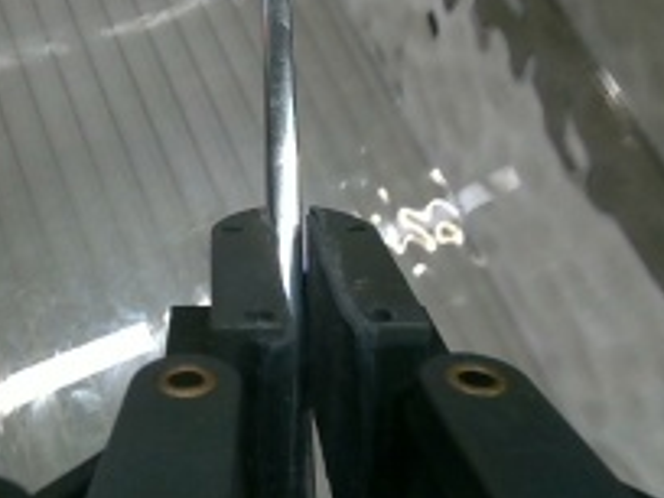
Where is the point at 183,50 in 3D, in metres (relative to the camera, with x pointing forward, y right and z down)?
(0.219, -0.047, -0.063)

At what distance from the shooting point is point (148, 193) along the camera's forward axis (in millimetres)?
200

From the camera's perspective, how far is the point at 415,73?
0.219 metres

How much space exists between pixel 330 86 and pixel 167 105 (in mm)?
53

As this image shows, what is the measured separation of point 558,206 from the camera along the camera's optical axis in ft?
0.604

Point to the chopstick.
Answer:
(278,73)

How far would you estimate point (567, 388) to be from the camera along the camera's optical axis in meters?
0.206

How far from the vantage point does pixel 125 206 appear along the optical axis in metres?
0.197

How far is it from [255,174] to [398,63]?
0.191ft

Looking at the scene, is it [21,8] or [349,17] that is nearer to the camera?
[21,8]

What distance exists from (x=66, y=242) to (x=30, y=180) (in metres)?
0.022

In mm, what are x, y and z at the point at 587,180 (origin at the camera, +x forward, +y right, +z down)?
(172, 58, -16)

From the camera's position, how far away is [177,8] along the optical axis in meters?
0.224

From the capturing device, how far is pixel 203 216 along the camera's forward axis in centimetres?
20.2

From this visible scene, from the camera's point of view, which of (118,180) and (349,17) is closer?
(118,180)

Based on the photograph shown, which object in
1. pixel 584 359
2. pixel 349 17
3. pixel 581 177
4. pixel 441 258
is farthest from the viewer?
pixel 349 17

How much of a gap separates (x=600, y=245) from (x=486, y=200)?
1.57 inches

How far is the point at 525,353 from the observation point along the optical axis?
21.2 cm
